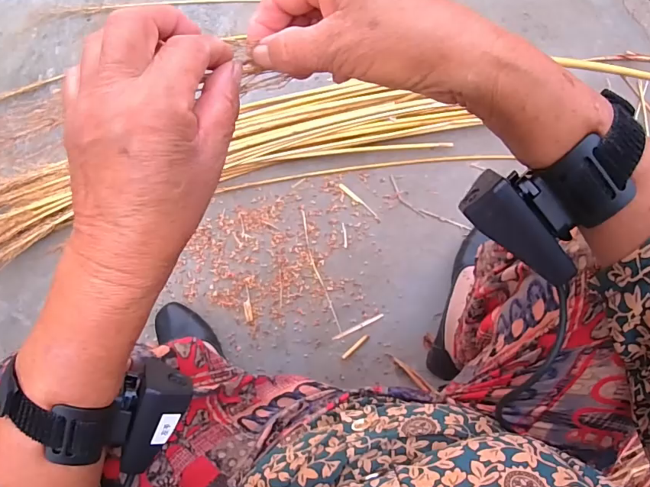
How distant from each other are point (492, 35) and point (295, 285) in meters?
0.543

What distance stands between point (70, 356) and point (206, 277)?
503 mm

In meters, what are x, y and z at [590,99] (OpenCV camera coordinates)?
(0.121, -0.068, 0.181)

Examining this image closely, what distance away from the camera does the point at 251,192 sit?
0.697 meters

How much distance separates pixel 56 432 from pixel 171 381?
0.240 ft

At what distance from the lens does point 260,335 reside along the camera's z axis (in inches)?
26.97

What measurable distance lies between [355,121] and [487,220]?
49.1 centimetres

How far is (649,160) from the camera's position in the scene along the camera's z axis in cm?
17.9

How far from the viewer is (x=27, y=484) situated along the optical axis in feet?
0.600

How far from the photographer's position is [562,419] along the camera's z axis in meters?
0.298

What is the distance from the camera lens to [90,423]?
0.201m

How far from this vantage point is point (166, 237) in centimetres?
19.4

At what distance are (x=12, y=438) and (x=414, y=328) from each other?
1.914 feet

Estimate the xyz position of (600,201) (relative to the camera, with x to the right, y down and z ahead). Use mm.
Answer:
(128, -23, 190)

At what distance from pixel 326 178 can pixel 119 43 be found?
0.533 m

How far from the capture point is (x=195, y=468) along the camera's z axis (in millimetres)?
330

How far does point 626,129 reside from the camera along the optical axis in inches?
7.09

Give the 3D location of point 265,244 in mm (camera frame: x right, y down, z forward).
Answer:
(-88, 2, 693)
